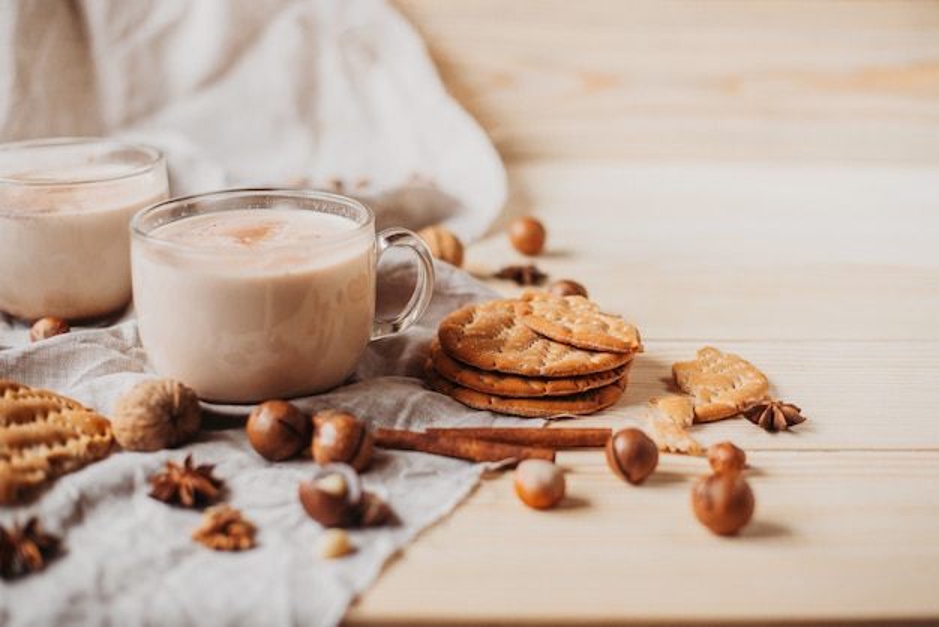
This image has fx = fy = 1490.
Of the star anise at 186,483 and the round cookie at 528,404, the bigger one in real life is the round cookie.
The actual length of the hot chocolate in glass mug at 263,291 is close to 116 mm.
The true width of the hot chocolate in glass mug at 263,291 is 82 mm.
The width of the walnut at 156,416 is 33 mm.
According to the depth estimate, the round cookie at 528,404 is 591 mm from the camera.
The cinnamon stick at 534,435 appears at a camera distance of 572 mm.
